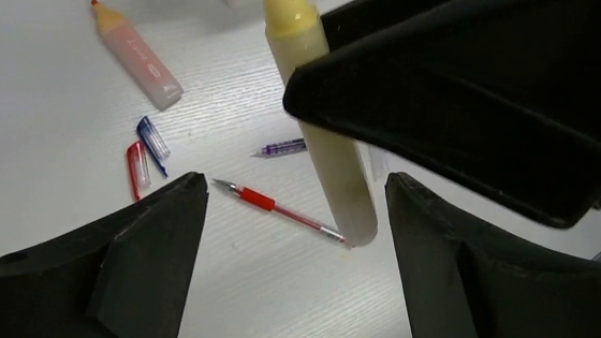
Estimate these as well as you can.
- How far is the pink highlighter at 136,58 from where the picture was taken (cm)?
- I'd say 33 cm.
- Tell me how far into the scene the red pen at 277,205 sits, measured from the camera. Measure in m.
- The red pen at 277,205 sits about 0.35 m away.
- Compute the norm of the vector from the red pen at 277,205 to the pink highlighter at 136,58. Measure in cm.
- My estimate is 16 cm.
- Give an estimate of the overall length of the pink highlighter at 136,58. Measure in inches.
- around 4 in
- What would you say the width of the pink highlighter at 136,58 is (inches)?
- About 1 in across.
